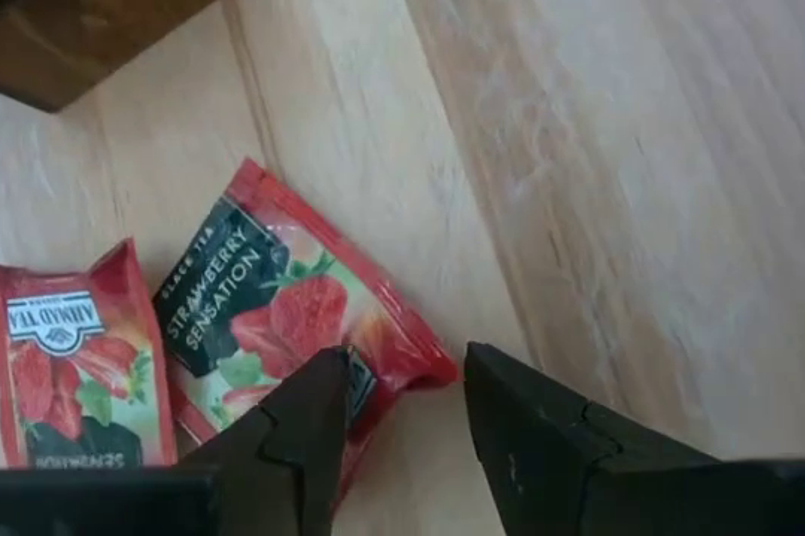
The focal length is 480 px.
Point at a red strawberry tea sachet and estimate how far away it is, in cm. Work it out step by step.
Position in the image: (272, 295)
Endpoints: (199, 439), (363, 256)
Size in pixels = √((363 − 199)² + (439 − 256)²) = 246 px
Real size ≈ 6.0 cm
Depth = focal length × real size ÷ size in pixels = 480 × 6.0 ÷ 246 = 11.7 cm
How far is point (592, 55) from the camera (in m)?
0.101
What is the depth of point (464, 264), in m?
0.106
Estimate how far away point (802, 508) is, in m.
0.036
